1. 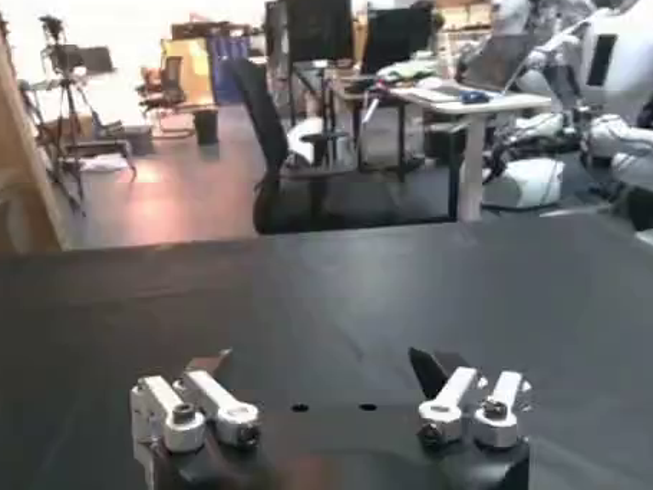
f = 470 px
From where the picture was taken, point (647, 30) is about 161.4 cm away.
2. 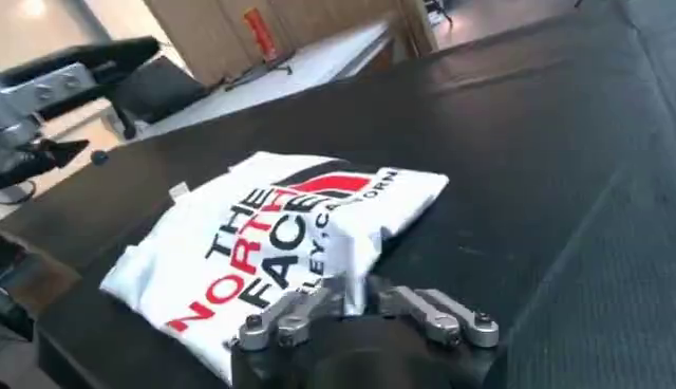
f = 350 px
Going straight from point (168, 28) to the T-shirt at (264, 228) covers 232.9 cm.
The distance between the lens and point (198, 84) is 150.4 cm.
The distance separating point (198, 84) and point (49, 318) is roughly 131.0 cm.
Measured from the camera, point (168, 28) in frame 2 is 208.5 cm away.
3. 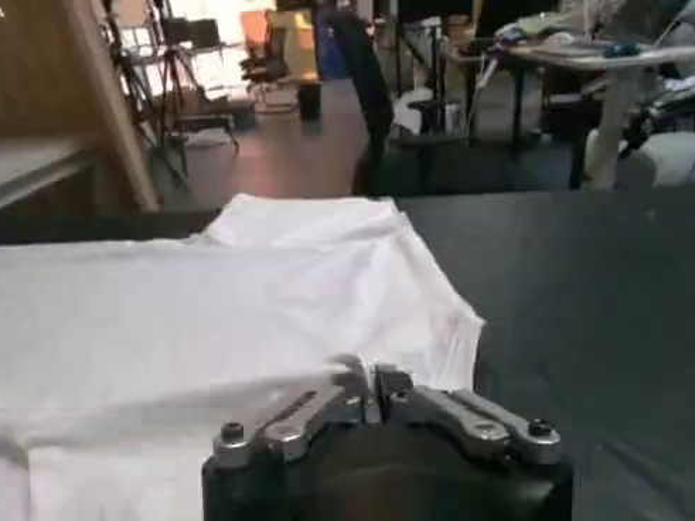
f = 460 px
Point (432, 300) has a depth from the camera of 32.6 cm.
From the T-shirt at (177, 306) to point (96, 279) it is 9.8 cm.
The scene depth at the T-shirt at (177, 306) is 35.4 cm.
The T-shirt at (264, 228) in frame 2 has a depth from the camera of 27.2 cm.
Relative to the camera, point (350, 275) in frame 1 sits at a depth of 55.7 cm.
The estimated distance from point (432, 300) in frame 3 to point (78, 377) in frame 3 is 23.3 cm.
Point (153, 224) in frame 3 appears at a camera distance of 53.0 cm.
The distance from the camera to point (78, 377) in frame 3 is 27.9 cm.
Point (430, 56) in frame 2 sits 57.0 cm from the camera.
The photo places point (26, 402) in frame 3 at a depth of 26.3 cm.
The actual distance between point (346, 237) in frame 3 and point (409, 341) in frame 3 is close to 17.0 cm.
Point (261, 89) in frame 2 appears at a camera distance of 106.7 cm.
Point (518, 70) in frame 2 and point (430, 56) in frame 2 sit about 20.9 cm from each other.
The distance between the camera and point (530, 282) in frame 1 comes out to 52.2 cm.
